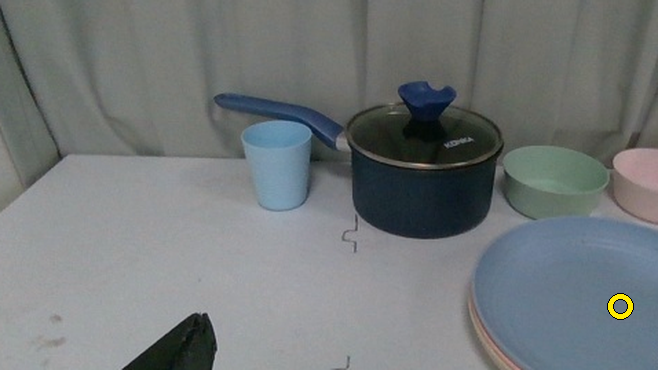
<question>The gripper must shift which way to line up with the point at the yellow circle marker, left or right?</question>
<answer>Looks like right.</answer>
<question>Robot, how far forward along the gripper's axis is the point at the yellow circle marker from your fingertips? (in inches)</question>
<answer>11.5 inches in the pointing direction.</answer>
